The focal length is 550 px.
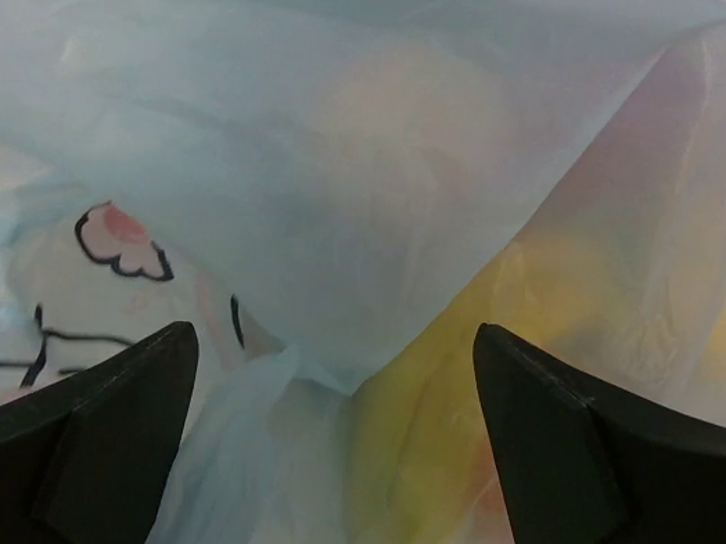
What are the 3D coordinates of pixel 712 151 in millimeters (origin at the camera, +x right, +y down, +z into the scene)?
(171, -59, 272)

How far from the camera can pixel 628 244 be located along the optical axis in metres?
0.262

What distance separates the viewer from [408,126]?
22.8cm

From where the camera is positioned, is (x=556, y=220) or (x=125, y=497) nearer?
(x=125, y=497)

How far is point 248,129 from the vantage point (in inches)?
8.34

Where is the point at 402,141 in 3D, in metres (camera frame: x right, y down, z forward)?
(0.016, -0.054, 0.225)

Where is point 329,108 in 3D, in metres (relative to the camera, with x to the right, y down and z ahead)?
(-0.014, -0.067, 0.221)

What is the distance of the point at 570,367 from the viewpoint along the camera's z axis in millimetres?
107

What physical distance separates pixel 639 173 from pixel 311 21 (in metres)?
0.167

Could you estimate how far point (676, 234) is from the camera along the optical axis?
0.271 m

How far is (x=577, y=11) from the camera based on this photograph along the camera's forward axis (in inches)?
9.54

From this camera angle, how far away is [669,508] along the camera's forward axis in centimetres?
6.3

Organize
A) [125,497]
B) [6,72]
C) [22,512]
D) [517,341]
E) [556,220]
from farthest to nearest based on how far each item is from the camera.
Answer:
[556,220]
[6,72]
[517,341]
[125,497]
[22,512]

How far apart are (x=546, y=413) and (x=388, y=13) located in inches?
7.60

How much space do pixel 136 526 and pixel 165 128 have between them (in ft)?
0.499

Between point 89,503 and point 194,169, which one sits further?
point 194,169

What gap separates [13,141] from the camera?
0.659 ft

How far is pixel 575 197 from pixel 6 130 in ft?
0.791

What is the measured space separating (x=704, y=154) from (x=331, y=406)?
0.709ft

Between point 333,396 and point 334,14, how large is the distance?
16.2 centimetres

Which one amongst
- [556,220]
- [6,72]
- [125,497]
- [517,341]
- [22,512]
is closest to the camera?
[22,512]

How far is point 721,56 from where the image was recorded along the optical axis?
26.2 centimetres
